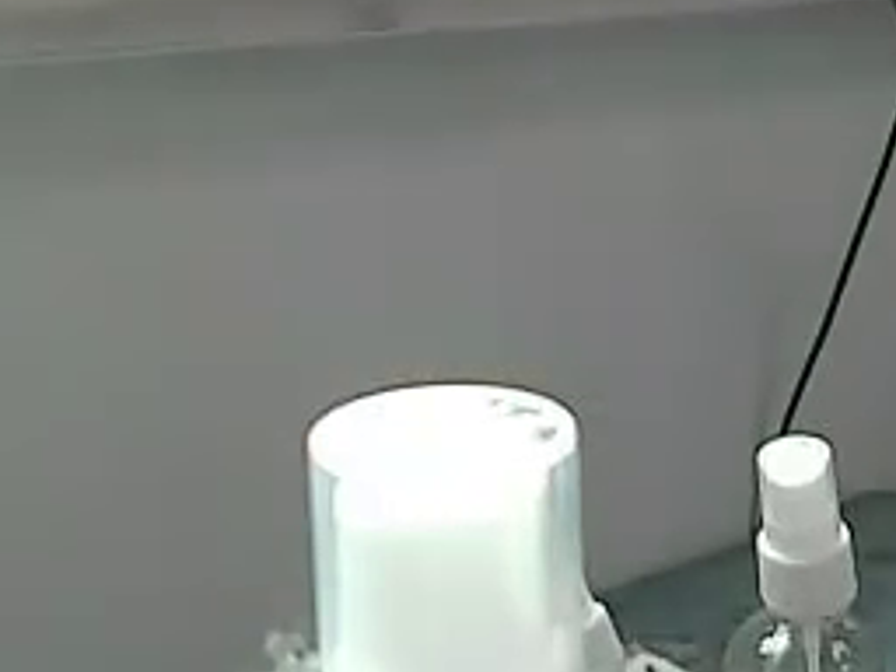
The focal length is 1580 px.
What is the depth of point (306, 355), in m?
0.573
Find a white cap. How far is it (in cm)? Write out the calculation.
Pixel: (810, 582)
Opposite edges: (794, 435), (811, 619)
Span in pixels = sqrt((811 - 794)^2 + (619 - 435)^2) = 185 px
Actual span ≈ 4.7 cm
Distance from the camera = focal length * actual span / span in pixels = 1580 * 4.7 / 185 = 40.1 cm
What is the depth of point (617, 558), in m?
0.699
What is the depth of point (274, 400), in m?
0.568
